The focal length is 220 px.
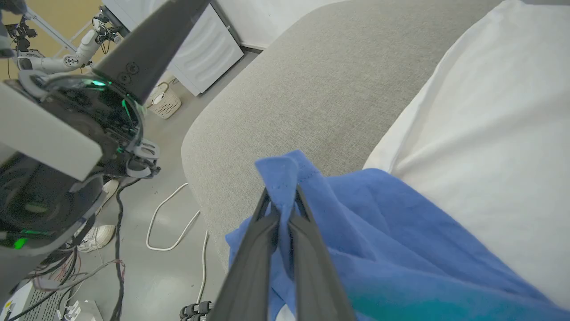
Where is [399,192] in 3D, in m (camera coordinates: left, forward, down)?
(-0.076, 0.143, 0.021)

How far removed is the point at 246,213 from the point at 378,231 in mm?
137

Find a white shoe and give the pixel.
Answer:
(100, 235)

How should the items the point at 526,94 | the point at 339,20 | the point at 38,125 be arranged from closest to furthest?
the point at 38,125
the point at 526,94
the point at 339,20

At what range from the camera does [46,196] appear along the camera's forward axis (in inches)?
4.57

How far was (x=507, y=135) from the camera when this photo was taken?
0.142m

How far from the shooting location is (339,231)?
11.6 centimetres

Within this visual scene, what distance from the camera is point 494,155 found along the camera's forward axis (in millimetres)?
139

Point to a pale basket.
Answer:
(164,104)

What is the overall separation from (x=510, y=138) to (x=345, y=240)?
0.441 ft

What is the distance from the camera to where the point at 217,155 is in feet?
1.015

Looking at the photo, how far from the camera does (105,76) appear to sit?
110 millimetres

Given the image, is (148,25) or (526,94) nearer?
(148,25)

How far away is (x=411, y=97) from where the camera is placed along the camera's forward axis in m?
0.194

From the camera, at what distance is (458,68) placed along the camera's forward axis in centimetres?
19.0

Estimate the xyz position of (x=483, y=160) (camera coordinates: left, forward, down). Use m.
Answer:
(-0.133, 0.141, 0.000)

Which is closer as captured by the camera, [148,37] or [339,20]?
[148,37]

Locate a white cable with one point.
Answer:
(151, 224)

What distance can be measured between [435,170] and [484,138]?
0.040 m

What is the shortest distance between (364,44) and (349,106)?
0.115 m
